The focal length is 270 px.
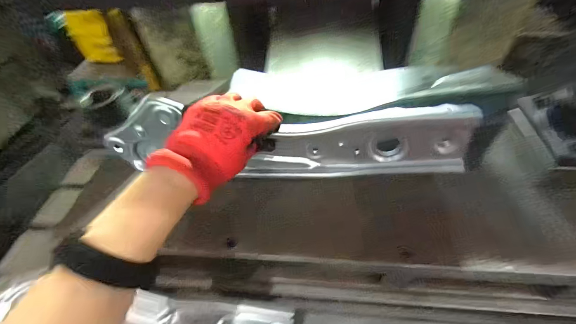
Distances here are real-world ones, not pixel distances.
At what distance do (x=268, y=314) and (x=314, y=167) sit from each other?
8.38 inches

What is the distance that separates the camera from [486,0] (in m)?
0.663

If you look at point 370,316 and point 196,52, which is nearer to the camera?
point 370,316

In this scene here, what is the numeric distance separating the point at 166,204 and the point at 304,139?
171 millimetres

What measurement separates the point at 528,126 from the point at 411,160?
27.6 cm

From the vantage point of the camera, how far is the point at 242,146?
0.258 m

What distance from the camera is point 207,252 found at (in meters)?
0.390

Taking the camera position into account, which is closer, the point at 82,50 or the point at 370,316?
the point at 370,316

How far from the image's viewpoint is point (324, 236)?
0.421 metres

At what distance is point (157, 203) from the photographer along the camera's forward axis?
21.4 centimetres

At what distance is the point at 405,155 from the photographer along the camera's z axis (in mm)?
310

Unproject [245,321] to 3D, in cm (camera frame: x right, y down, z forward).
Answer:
(-5.8, 21.6, 36.9)

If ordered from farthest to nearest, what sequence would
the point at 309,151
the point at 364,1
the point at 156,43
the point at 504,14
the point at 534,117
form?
the point at 364,1 → the point at 156,43 → the point at 504,14 → the point at 534,117 → the point at 309,151

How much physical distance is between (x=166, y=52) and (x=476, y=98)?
2.676 feet

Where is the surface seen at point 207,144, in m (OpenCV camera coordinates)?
(-0.070, -0.016, 0.236)

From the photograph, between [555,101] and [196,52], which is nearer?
[555,101]

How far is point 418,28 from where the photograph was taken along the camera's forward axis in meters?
0.909

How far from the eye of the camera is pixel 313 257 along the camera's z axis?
0.417 metres

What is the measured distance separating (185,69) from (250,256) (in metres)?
0.691

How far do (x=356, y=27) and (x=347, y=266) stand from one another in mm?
969

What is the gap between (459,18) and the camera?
711 millimetres

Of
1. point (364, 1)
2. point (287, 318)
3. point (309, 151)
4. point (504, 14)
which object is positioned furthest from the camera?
point (364, 1)

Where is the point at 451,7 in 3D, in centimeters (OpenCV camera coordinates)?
(41.6, -39.4, 69.6)
